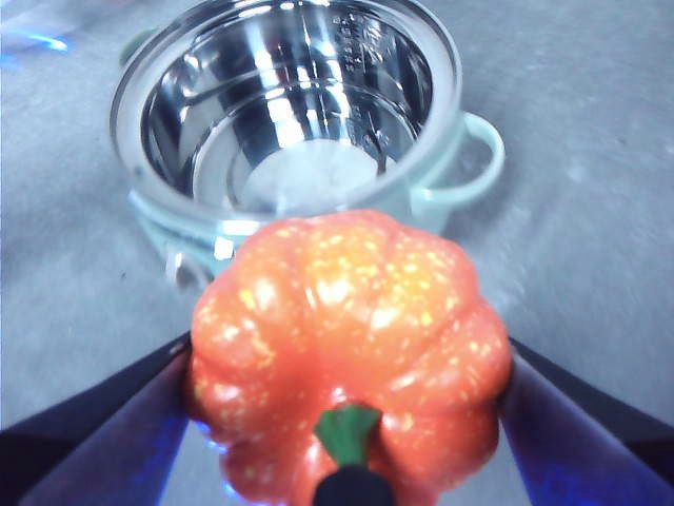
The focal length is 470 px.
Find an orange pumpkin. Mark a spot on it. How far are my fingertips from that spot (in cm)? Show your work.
Where the fingertips would meet: pixel (344, 343), depth ≈ 13.4 cm
Orange pumpkin: pixel (348, 348), depth ≈ 9.3 cm
Ahead = object depth - fingertip depth = 9.3 - 13.4 = -4.1 cm
Right of the fingertips ≈ 0.1 cm
Down from the fingertips ≈ -0.7 cm
Straight-line distance = √(ahead² + right² + down²) = √((-4.1)² + 0.1² + (-0.7)²) = 4.2 cm
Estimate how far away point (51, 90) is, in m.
0.56
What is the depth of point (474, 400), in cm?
9.4
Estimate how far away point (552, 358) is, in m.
0.34
